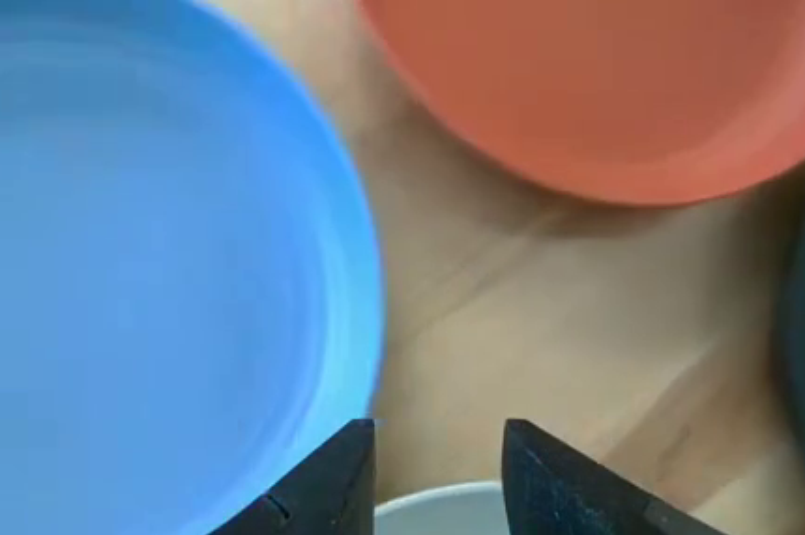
If only the round orange-red plate at pixel (x=643, y=101) can move, must it move right to line up with the gripper? True or false?
=> false
Using the round orange-red plate at pixel (x=643, y=101) as the anchor, say whether the light blue plate at pixel (x=85, y=302) is right or left of it in the image.
=> left
